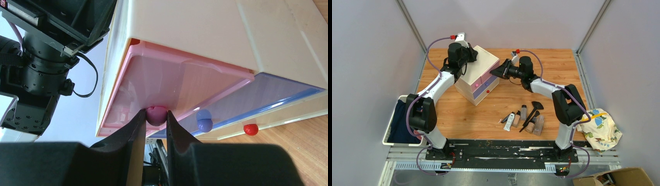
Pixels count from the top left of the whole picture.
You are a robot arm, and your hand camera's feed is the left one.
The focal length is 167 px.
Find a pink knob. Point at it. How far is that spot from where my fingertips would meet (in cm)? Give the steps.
Where the fingertips would meet: pixel (155, 114), depth ≈ 14.9 cm
Pink knob: pixel (156, 114), depth ≈ 13.5 cm
Ahead = object depth - fingertip depth = 13.5 - 14.9 = -1.4 cm
Right of the fingertips ≈ 0.1 cm
Down from the fingertips ≈ -0.1 cm
Total distance = sqrt(ahead^2 + right^2 + down^2) = sqrt((-1.4)^2 + 0.1^2 + (-0.1)^2) = 1.4 cm
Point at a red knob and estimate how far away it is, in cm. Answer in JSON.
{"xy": [251, 129], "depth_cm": 22.3}
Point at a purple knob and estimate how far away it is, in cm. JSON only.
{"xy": [203, 122], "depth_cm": 19.3}
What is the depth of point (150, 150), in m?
0.682
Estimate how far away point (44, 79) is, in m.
0.225
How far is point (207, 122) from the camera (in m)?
0.193
